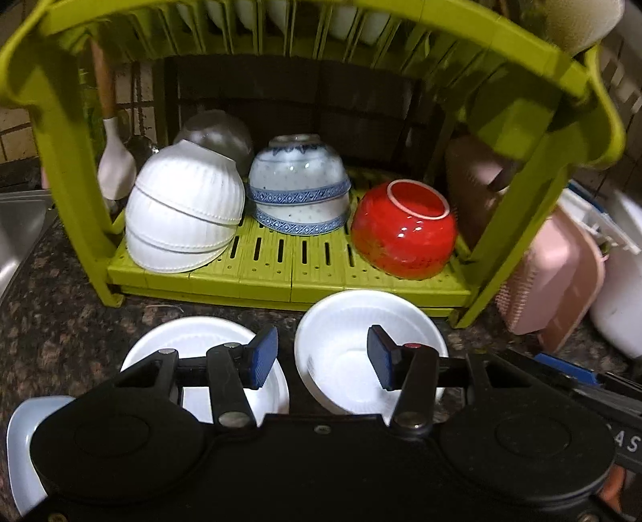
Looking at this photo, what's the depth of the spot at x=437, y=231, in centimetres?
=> 27.3cm
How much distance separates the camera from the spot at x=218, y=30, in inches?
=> 6.8in
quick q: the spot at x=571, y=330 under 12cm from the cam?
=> no
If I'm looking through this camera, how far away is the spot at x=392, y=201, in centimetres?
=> 27.8cm
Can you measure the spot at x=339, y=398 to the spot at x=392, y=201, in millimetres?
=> 185mm
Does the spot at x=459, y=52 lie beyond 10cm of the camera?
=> yes
